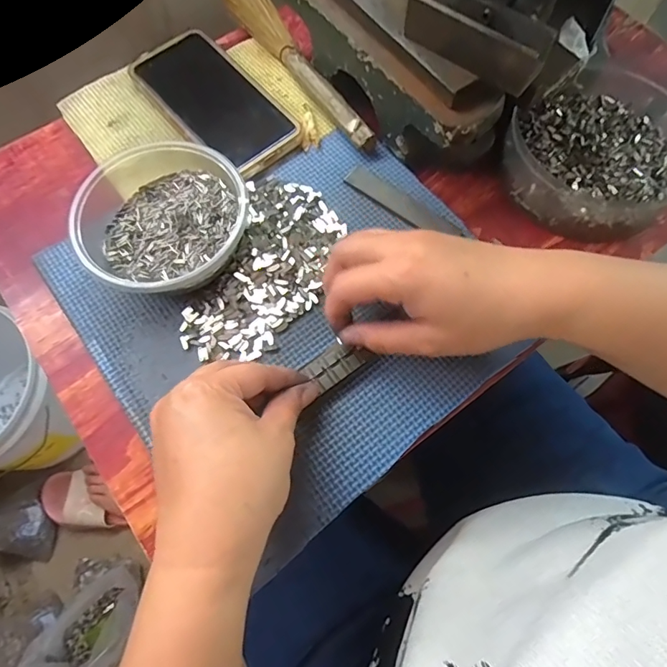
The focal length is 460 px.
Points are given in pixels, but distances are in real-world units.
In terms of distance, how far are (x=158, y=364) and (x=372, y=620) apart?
25.1 cm

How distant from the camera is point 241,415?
0.22 meters

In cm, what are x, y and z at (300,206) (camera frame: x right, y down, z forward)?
(-2.5, -9.6, 34.9)

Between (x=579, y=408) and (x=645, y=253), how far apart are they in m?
0.15

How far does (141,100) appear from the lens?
0.40 m

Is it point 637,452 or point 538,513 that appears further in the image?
point 637,452

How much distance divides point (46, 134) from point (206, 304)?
0.23 meters

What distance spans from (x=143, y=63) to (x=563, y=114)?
35.8 centimetres

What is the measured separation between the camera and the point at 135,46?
53.3cm

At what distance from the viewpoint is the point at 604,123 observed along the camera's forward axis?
37.6 centimetres

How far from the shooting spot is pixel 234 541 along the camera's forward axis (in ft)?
0.66

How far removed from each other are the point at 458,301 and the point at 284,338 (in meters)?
0.13

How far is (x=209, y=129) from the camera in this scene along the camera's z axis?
0.38m

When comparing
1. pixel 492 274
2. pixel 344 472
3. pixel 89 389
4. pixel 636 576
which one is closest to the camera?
pixel 636 576

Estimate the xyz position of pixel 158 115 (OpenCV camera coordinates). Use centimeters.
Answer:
(-14.9, -18.5, 39.5)

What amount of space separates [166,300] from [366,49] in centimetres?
22.8

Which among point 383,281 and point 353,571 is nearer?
point 383,281

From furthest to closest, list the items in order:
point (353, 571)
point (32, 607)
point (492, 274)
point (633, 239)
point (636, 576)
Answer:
point (32, 607)
point (353, 571)
point (633, 239)
point (492, 274)
point (636, 576)

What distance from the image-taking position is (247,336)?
1.045 ft

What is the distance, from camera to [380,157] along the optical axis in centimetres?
38.0

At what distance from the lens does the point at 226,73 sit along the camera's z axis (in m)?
0.40

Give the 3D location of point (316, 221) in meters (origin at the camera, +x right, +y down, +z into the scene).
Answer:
(-0.013, -0.084, 0.348)

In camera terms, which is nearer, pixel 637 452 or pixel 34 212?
pixel 34 212
